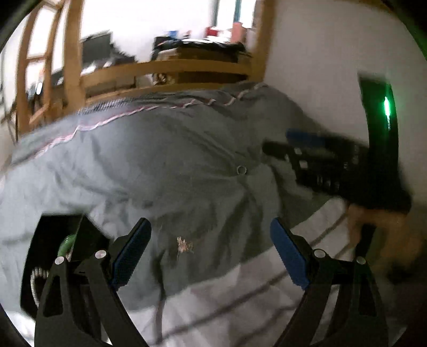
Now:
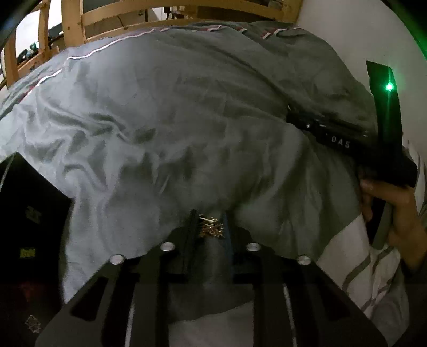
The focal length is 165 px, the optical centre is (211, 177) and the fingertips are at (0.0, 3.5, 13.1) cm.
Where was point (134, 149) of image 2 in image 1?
[143, 212]
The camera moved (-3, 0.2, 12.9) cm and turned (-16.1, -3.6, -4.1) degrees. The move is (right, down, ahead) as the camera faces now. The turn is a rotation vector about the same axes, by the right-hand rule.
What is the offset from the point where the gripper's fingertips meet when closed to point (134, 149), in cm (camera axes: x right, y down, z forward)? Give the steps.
In image 1: (143, 212)
Lens distortion: too large to triangulate
Depth by eye ≈ 13.0 cm
Right of the camera ≈ -6.7 cm
Down from the camera ≈ -2.4 cm
From the fingertips = (right, down, depth) - fingertips = (-6.7, -2.4, 13.0) - (0.0, 3.5, 13.1) = (-6.7, -5.9, -0.1) cm
Would the fingertips close on that exact spot? no
